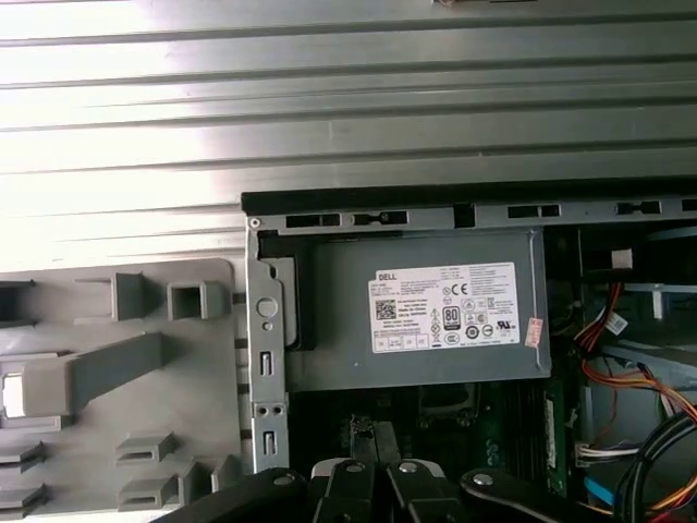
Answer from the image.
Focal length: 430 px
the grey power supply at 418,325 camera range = 22 cm
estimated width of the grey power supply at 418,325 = 8 cm
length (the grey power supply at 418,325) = 12 cm
